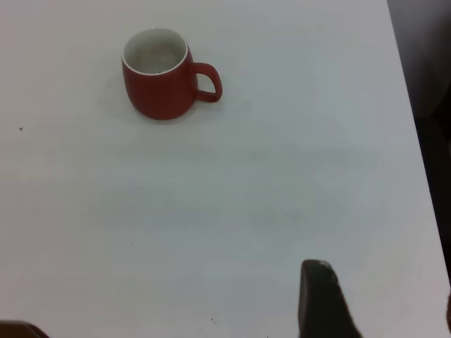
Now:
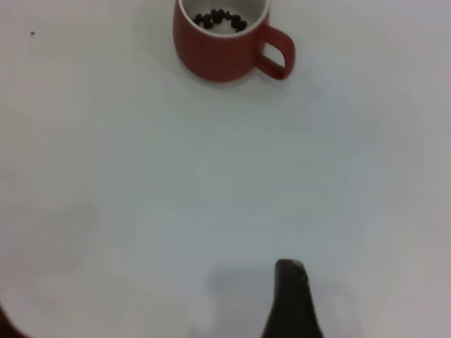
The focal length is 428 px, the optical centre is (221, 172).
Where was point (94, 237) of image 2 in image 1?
[104, 255]
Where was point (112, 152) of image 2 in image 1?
[102, 189]
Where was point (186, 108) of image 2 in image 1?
[151, 143]
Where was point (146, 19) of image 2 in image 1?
[105, 94]
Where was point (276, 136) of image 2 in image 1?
[227, 142]
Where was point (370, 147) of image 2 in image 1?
[300, 130]
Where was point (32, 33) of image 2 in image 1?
[20, 126]
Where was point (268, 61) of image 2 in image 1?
[204, 92]
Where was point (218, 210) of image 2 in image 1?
[198, 206]
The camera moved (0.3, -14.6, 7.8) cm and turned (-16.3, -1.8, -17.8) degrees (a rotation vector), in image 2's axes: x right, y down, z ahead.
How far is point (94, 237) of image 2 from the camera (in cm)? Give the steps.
In image 1: (104, 255)
Lens distortion: small
Corrected for the turn = (104, 255) rotated by (16.3, 1.8, 17.8) degrees = (118, 97)
Shift in y = 97 - 237 = -140 px
Pixels from centre = 97 - 172 = -75 px
Depth = (focal length * move down - pixels from centre * move ahead) / shift = (428 * (-14.6) - (-75) * 7.8) / (-140) = (-6248.8 - (-585)) / (-140) = -5663.8 / (-140) = 40.5 cm
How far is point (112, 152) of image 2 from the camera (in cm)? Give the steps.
In image 1: (102, 189)
Lens distortion: small
Corrected for the turn = (102, 189) rotated by (16.3, 1.8, 17.8) degrees = (131, 30)
Shift in y = 30 - 152 = -122 px
Pixels from centre = 30 - 172 = -142 px
Depth = (focal length * move down - pixels from centre * move ahead) / shift = (428 * (-14.6) - (-142) * 7.8) / (-122) = (-6248.8 - (-1107.6)) / (-122) = -5141.2 / (-122) = 42.1 cm
